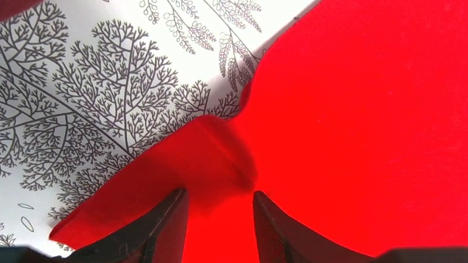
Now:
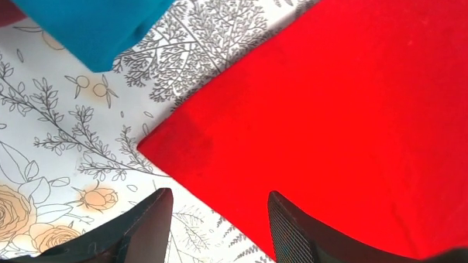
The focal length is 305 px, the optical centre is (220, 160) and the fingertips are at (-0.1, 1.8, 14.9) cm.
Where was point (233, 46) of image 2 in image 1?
[132, 111]
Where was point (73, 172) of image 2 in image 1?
out of view
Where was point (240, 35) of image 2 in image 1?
[140, 96]
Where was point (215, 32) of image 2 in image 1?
[100, 97]
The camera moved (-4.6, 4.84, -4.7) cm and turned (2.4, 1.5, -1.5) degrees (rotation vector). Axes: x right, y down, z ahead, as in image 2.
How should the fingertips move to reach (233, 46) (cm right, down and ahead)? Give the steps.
Same point in image 1: (132, 111)
Lens distortion: small
With the camera's turn undone = (132, 111) rotated by (-2.4, -1.5, 1.5) degrees = (125, 121)
Disparity in x = 125 - 233 = -108 px
Pixels from centre = 125 - 220 = -95 px
Depth = (focal length * move right - pixels from centre * move ahead) / disparity = (305 * (-4.6) - (-95) * (-4.7)) / (-108) = (-1403 - 446.5) / (-108) = -1849.5 / (-108) = 17.1 cm
Right of the camera = (x - centre x) * depth / focal length = (233 - 220) * 17.1 / 305 = 0.7 cm
Down from the camera = (y - centre y) * depth / focal length = (46 - 160) * 17.1 / 305 = -6.4 cm
Offset = (right, down, depth) - fingertips = (0.7, -6.4, 17.1) - (-0.1, 1.8, 14.9) = (0.8, -8.2, 2.2) cm
Is that point where the fingertips would close? no
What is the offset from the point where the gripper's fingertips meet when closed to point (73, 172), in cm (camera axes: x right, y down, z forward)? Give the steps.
Same point in image 1: out of view, so can't triangulate
Depth by eye: about 17.2 cm
Right of the camera = (x - centre x) * depth / focal length = (73 - 220) * 17.2 / 305 = -8.3 cm
Down from the camera = (y - centre y) * depth / focal length = (172 - 160) * 17.2 / 305 = 0.7 cm
Offset = (right, down, depth) - fingertips = (-8.3, 0.7, 17.2) - (-0.1, 1.8, 14.9) = (-8.2, -1.1, 2.3) cm
Is that point where the fingertips would close? no
